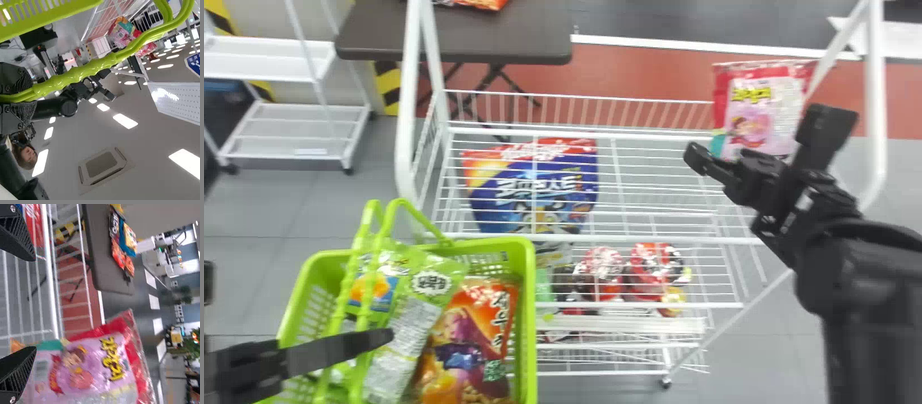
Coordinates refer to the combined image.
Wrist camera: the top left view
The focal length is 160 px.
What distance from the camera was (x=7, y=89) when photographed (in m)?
0.15

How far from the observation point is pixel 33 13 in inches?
10.82

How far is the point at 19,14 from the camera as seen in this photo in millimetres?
269

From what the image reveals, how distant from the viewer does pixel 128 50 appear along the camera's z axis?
17.4 cm

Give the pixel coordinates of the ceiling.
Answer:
(145, 162)

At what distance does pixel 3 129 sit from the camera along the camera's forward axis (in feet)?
0.47

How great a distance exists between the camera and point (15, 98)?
152mm

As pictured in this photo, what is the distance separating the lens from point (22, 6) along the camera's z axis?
266mm

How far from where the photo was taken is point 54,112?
589mm
